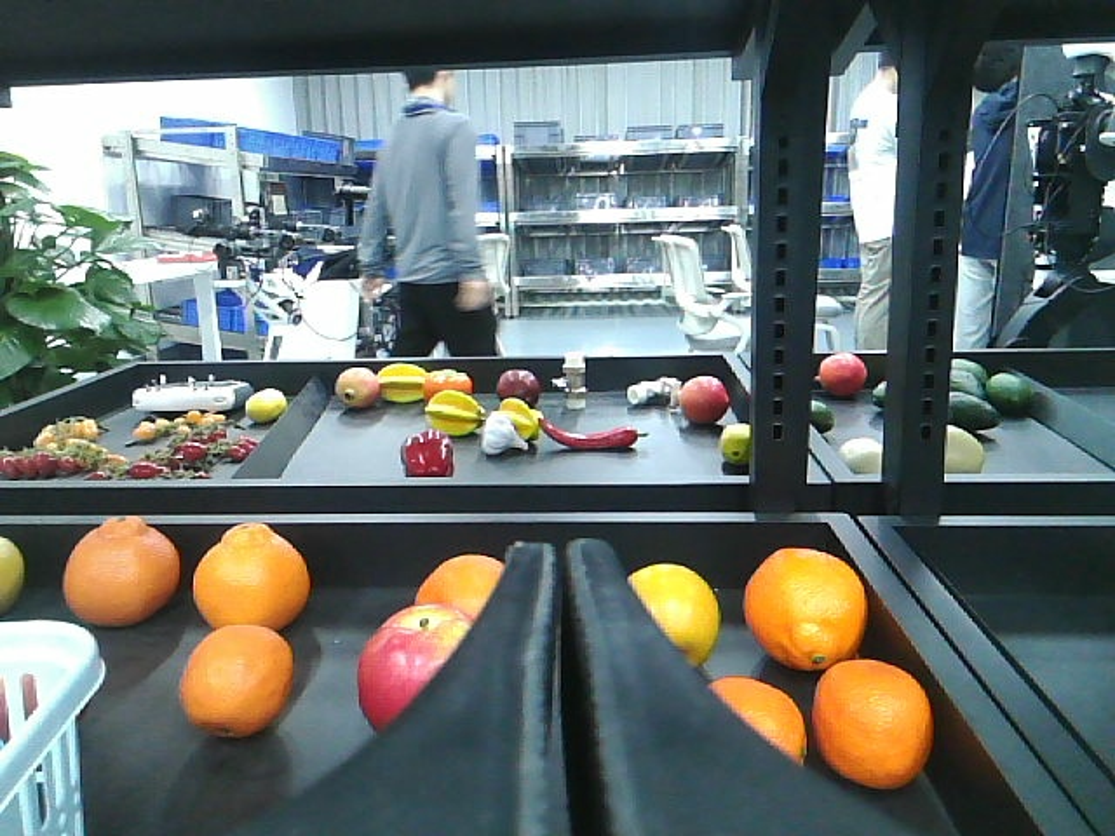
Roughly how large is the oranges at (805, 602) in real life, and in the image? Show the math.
Real size ≈ 9.1 cm
Edge pixels: (805, 549), (805, 671)
Size in the image = 671 − 549 = 122 px
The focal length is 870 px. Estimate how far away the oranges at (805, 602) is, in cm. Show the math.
Depth = focal length × real size ÷ size in the image = 870 × 9.1 ÷ 122 = 64.9 cm
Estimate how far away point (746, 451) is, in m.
1.127
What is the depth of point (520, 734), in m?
0.074
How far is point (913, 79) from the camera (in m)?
0.749
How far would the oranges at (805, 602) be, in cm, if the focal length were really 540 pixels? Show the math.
Depth = focal length × real size ÷ size in the image = 540 × 9.1 ÷ 122 = 40.3 cm
